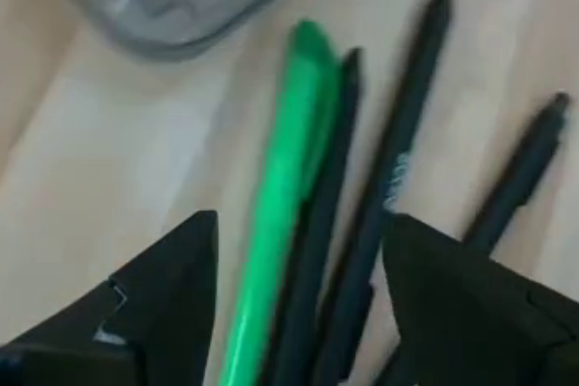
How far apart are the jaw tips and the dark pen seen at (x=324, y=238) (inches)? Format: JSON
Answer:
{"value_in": 2.2}
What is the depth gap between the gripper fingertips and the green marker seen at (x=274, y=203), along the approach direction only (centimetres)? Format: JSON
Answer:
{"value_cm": 4.7}
